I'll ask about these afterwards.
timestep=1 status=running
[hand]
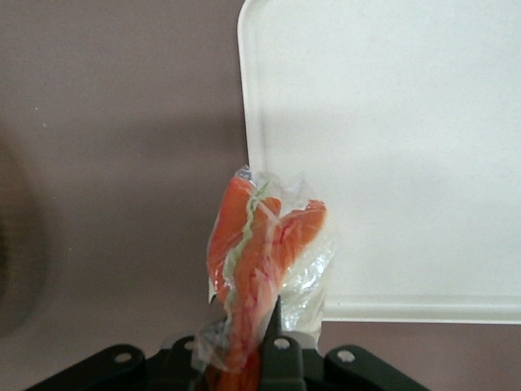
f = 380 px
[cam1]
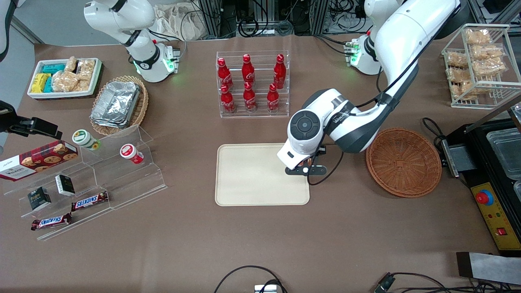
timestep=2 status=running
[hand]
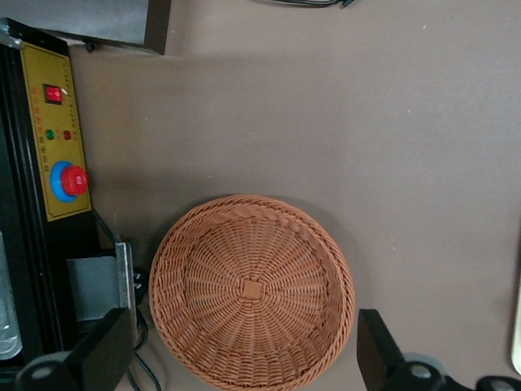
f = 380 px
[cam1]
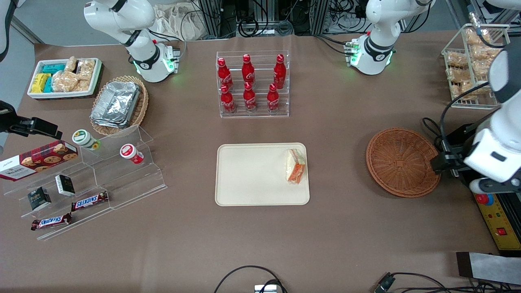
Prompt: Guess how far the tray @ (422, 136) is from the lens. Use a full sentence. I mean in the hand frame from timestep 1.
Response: The estimated depth of the tray @ (422, 136) from the camera is 27.8 centimetres.

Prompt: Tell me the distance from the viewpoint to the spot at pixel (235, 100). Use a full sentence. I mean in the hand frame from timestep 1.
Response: The camera sees the spot at pixel (235, 100) at a depth of 29.3 centimetres.

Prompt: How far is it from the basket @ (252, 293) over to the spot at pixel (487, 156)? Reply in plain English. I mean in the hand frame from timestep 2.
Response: Straight-line distance, the basket @ (252, 293) to the spot at pixel (487, 156): 38.3 centimetres.

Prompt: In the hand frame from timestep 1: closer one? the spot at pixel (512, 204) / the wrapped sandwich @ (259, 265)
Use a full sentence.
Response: Comparing the spot at pixel (512, 204) with the wrapped sandwich @ (259, 265), the nearer to the camera is the wrapped sandwich @ (259, 265).

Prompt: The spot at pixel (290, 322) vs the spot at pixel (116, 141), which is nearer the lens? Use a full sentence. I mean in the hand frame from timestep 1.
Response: Of the spot at pixel (290, 322) and the spot at pixel (116, 141), the camera is closer to the spot at pixel (290, 322).

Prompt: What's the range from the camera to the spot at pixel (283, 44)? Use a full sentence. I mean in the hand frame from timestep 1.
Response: The camera sees the spot at pixel (283, 44) at a depth of 27.2 centimetres.

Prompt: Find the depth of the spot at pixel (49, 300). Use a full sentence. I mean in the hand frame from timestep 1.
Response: The spot at pixel (49, 300) has a depth from the camera of 38.6 centimetres.

